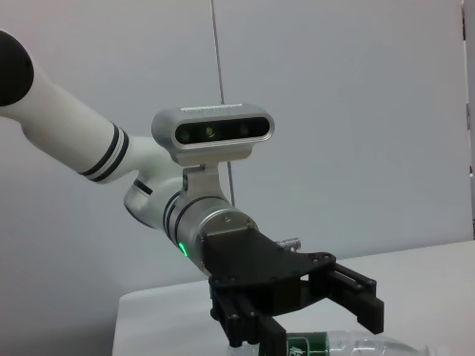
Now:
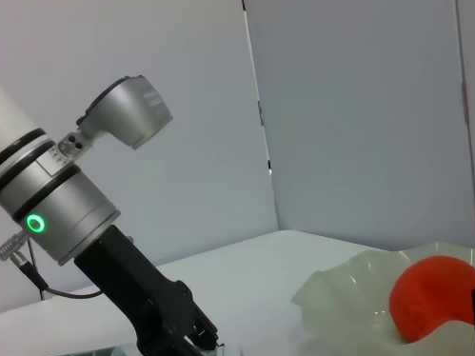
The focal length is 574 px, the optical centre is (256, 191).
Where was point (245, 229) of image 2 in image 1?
[437, 234]
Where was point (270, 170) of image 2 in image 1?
[471, 175]
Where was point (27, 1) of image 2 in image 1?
[256, 0]
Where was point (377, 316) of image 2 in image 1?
out of view
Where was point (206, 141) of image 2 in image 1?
[406, 141]
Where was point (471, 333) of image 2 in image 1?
out of view
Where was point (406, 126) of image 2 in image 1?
out of view
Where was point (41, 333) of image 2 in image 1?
hidden
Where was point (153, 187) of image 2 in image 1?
[349, 182]
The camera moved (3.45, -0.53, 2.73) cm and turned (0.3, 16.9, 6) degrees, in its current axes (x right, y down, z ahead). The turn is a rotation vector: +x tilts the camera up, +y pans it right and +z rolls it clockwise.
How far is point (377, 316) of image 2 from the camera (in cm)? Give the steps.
Match in image 1: out of view, so can't triangulate
Estimated depth: about 55.5 cm
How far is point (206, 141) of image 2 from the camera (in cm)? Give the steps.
Match in image 1: (406, 141)
Lens distortion: small
Corrected for the turn = (406, 141) rotated by (-0.3, -16.9, -6) degrees = (228, 139)
Parallax in x = 228 - 206 = 22 px
Pixels from centre = 228 - 256 = -28 px
Depth = (focal length * move right - pixels from centre * move ahead) / parallax = (574 * 3.45 - (-28) * 2.73) / 22 = (1980.3 - (-76.44)) / 22 = 2056.74 / 22 = 93.5 cm
